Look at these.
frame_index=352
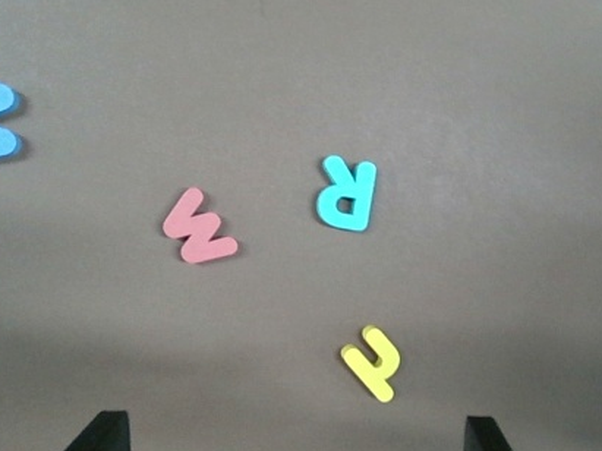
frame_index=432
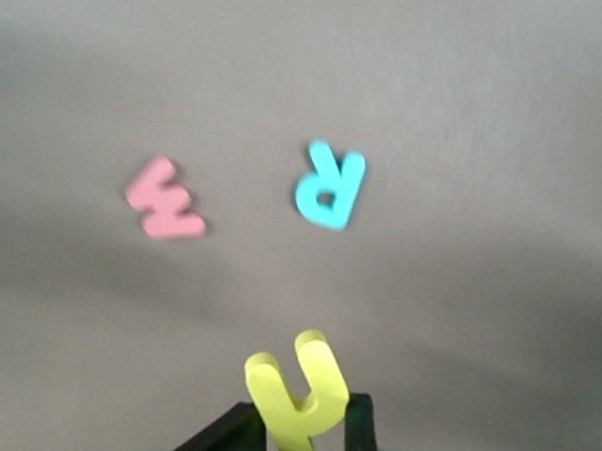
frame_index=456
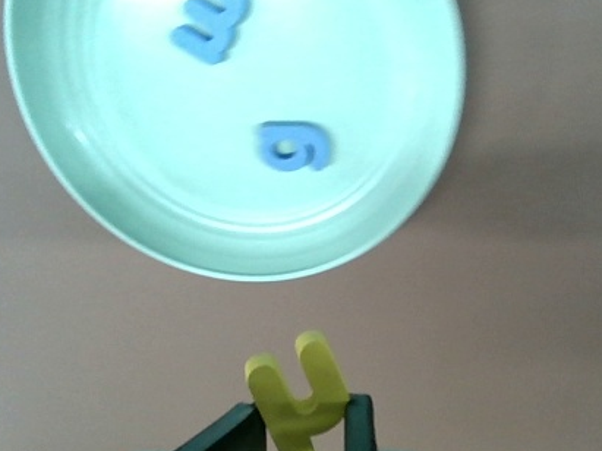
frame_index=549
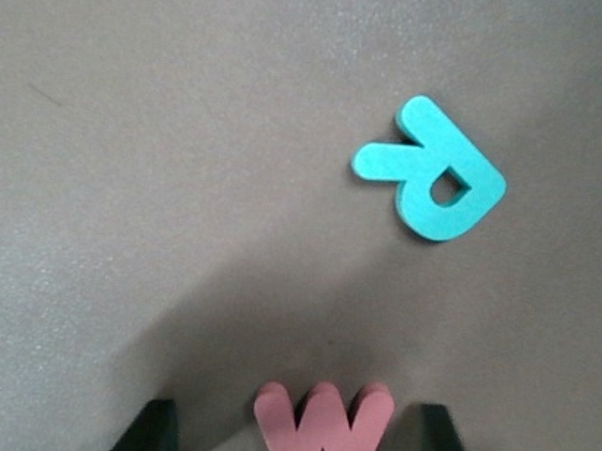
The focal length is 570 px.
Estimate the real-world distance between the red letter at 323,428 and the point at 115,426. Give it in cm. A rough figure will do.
6
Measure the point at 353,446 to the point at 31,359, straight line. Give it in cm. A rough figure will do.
9
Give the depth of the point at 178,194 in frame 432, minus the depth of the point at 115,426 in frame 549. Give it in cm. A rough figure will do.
9
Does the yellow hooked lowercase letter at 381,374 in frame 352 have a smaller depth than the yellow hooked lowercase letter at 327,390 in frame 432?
No.
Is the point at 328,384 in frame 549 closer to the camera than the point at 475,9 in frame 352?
Yes.
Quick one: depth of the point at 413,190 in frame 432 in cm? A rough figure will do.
26
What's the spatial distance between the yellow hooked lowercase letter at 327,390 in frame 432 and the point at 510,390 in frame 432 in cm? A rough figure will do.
18
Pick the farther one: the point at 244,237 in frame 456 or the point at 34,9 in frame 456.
point at 244,237 in frame 456
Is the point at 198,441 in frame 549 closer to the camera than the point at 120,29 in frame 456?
Yes.
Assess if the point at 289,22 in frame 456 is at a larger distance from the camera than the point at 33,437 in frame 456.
No.
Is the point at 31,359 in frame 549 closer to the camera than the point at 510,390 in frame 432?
Yes.
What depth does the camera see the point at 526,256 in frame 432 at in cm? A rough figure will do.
28
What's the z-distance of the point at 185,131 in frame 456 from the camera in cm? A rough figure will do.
28
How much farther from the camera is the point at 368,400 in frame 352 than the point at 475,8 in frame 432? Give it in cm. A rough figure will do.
4
